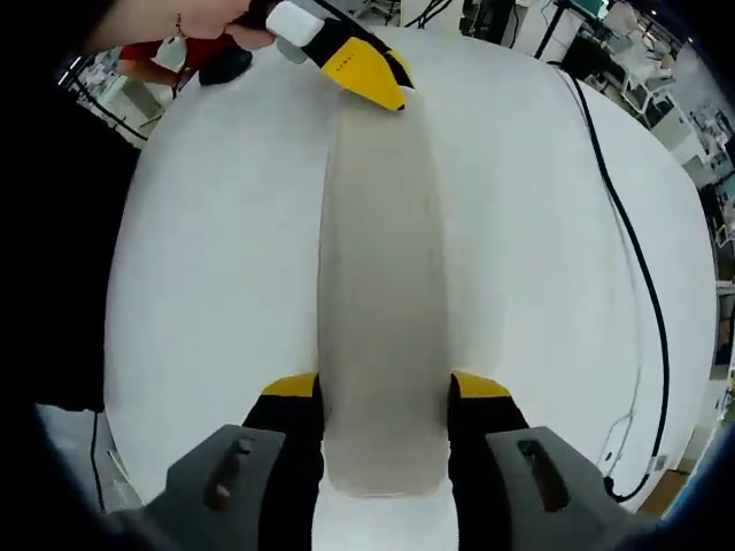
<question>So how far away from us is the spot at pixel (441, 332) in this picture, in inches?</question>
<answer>approx. 4.2 inches</answer>
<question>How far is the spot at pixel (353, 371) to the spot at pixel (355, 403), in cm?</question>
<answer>approx. 1.5 centimetres</answer>
